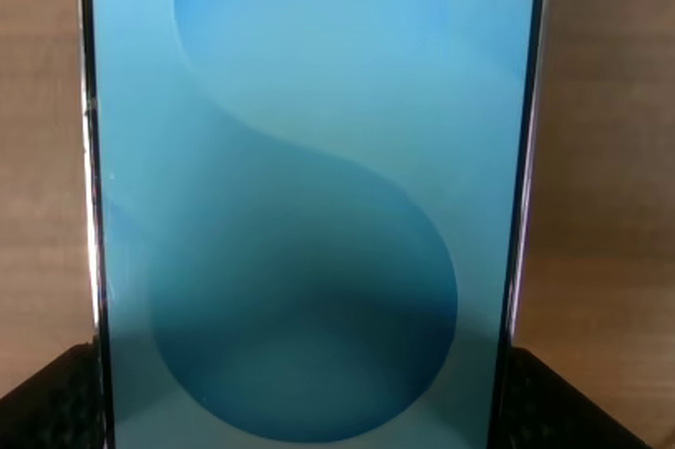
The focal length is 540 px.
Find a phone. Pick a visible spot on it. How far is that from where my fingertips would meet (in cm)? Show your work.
Where the fingertips would meet: pixel (295, 377), depth ≈ 9.5 cm
Phone: pixel (312, 14), depth ≈ 7.3 cm
Ahead = object depth - fingertip depth = 7.3 - 9.5 = -2.2 cm
Right of the fingertips ≈ 0.2 cm
Down from the fingertips ≈ -5.7 cm
Total distance = √(ahead² + right² + down²) = √((-2.2)² + 0.2² + (-5.7)²) = 6.1 cm
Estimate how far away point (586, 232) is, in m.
0.177
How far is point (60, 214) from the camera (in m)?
0.187
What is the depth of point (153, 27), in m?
0.074
